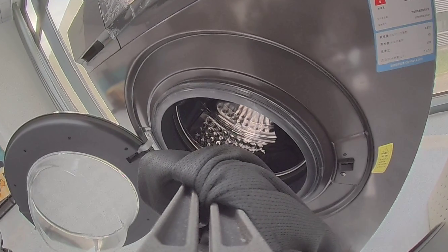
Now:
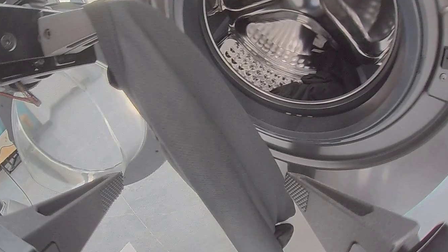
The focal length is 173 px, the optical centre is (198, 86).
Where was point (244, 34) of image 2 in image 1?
[215, 110]
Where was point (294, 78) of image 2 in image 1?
[260, 141]
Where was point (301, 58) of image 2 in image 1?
[264, 125]
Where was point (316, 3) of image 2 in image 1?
hidden
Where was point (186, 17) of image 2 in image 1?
[164, 127]
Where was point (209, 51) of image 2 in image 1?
[184, 142]
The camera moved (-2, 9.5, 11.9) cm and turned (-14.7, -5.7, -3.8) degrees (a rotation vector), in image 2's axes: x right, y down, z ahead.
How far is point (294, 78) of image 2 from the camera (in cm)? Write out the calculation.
Match in image 1: (260, 141)
Lens distortion: too large to triangulate
Estimated depth: about 45.6 cm
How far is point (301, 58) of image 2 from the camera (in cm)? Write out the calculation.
Match in image 1: (264, 125)
Lens distortion: too large to triangulate
Estimated depth: about 49.4 cm
